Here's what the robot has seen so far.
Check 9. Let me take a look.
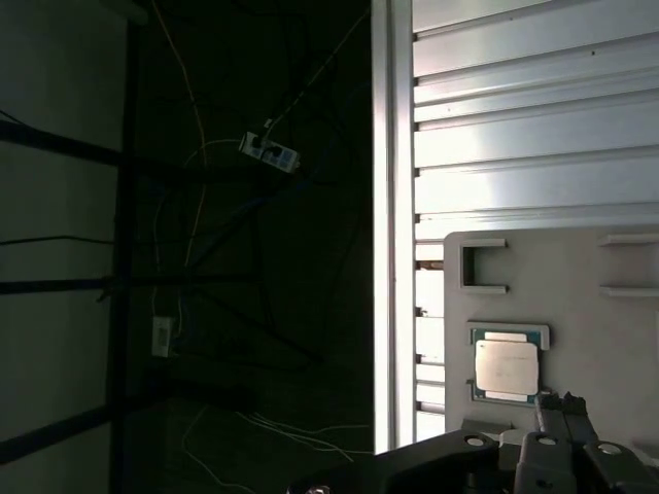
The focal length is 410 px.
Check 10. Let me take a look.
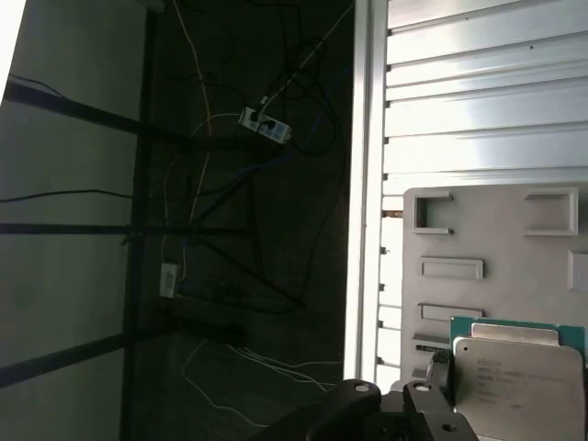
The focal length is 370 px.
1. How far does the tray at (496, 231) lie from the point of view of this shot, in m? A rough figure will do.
0.3
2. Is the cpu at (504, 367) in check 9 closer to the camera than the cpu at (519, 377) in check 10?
no
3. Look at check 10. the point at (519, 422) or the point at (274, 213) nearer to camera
point at (519, 422)
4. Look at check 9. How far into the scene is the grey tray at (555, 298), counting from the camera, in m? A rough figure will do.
0.3
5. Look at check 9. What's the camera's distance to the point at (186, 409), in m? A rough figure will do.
1.4
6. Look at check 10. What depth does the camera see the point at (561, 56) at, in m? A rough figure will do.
0.3
